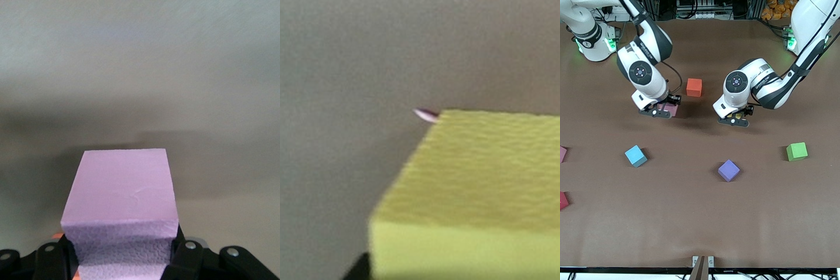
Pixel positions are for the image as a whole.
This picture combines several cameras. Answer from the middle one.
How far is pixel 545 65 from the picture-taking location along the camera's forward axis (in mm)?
151

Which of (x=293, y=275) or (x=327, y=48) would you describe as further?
(x=293, y=275)

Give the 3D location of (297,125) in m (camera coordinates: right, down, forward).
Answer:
(-0.037, -0.005, 0.183)

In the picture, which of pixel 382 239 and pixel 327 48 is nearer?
pixel 382 239

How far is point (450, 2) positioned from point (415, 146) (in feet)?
0.153

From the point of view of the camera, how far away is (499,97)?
159mm

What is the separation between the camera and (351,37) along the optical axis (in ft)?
0.540

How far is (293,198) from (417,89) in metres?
0.060

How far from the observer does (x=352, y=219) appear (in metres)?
0.192

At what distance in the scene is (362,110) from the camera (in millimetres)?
174

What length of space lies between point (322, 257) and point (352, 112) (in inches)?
2.23

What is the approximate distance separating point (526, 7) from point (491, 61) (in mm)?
19

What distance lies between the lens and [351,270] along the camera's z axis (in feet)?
0.501

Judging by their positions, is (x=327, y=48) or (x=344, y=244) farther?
(x=344, y=244)

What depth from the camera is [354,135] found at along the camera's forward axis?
0.585 feet

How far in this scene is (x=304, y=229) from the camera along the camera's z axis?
0.199 metres

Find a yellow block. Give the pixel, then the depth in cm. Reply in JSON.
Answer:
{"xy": [529, 194], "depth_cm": 11.5}

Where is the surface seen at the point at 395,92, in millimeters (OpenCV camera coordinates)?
(-7, -14, 168)
